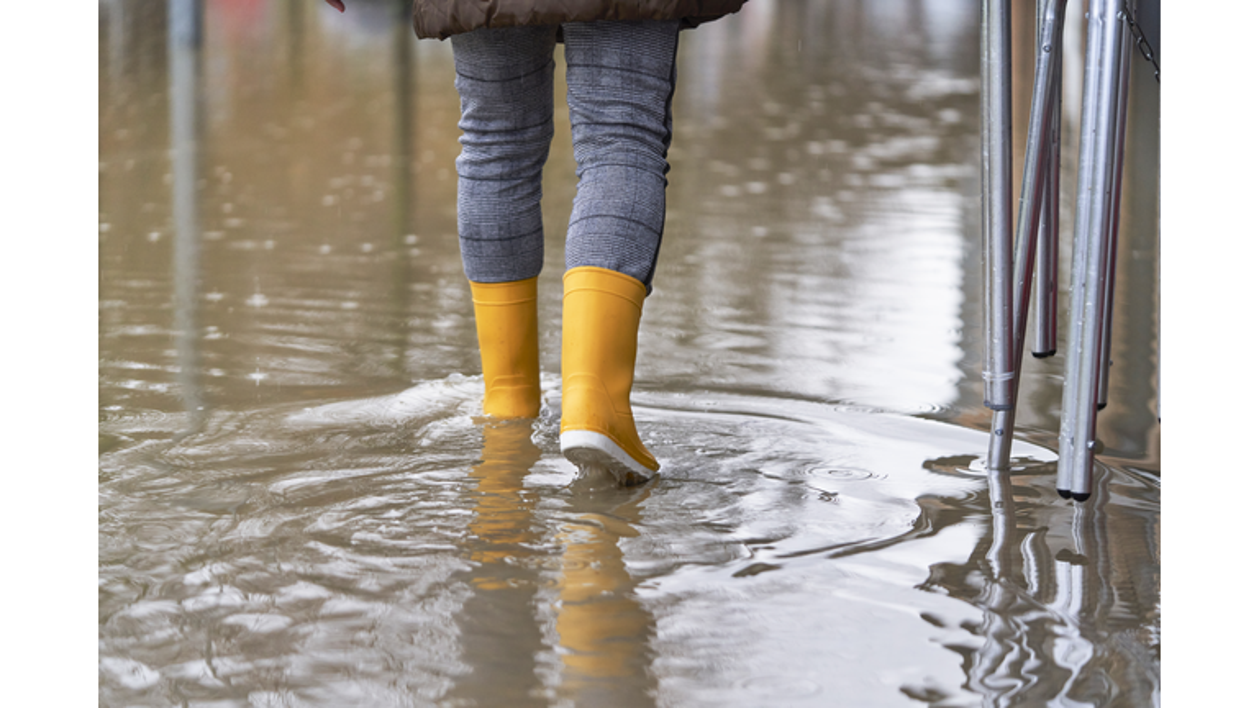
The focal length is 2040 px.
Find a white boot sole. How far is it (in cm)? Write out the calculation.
Location: (602, 456)
Edge pixels: (559, 435), (651, 477)
Size in pixels = √((651 − 559)² + (477 − 435)²) = 101 px
Physical size ≈ 14.8 cm
Depth = focal length × physical size ÷ size in pixels = 2040 × 14.8 ÷ 101 = 298.9 cm
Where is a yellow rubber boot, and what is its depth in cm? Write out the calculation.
Location: (602, 372)
Edge pixels: (595, 267), (620, 482)
Size in pixels = √((620 − 595)² + (482 − 267)²) = 216 px
Physical size ≈ 32.1 cm
Depth = focal length × physical size ÷ size in pixels = 2040 × 32.1 ÷ 216 = 303.2 cm
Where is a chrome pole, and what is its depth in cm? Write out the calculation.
Location: (1113, 213)
Edge pixels: (1100, 407), (1127, 33)
Size in pixels = √((1127 − 1100)² + (407 − 33)²) = 375 px
Physical size ≈ 51.6 cm
Depth = focal length × physical size ÷ size in pixels = 2040 × 51.6 ÷ 375 = 280.7 cm
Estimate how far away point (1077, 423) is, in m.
2.771
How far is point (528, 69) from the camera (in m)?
3.317
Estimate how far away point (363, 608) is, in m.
2.567
